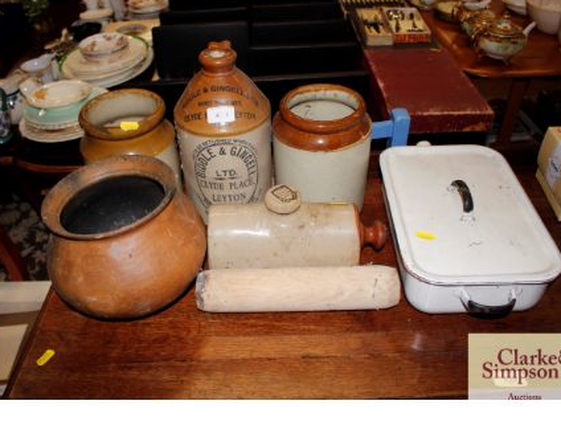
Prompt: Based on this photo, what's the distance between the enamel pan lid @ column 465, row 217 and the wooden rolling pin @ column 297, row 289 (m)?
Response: 0.304

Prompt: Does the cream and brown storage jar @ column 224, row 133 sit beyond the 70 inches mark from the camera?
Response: No

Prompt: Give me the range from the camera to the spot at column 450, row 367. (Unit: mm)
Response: 1013

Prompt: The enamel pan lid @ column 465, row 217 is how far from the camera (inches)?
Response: 42.0

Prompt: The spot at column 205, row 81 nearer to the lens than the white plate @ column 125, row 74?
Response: Yes

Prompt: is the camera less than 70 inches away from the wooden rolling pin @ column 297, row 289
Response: Yes

